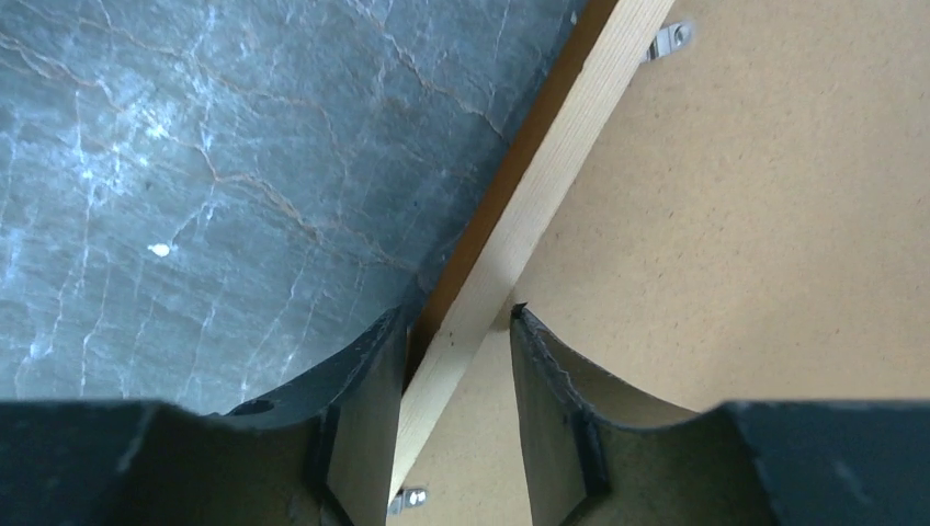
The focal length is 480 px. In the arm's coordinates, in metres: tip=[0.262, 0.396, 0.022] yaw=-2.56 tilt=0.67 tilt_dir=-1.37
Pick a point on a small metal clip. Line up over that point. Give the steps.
Small metal clip: pixel (672, 37)
Going straight down, the gripper lands at: (457, 317)
Gap right in the picture ≈ 0.064 m
Gap up in the picture ≈ 0.083 m
Picture right, in the arm's axes = (cos(yaw), sin(yaw)) = (cos(-2.56), sin(-2.56)) = (-0.836, -0.549)
Picture up, in the arm's axes = (-sin(yaw), cos(yaw)) = (0.549, -0.836)
Move = gap right * picture right + gap up * picture up = 0.064 * (-0.836, -0.549) + 0.083 * (0.549, -0.836) = (-0.008, -0.105) m
Target = tip + move = (0.262, 0.396) + (-0.008, -0.105) = (0.254, 0.291) m
Length of the move = sqrt((-0.008)^2 + (-0.105)^2) = 0.105 m
Lined up before moving (within 0.02 m)? 0.105 >= 0.02, so no
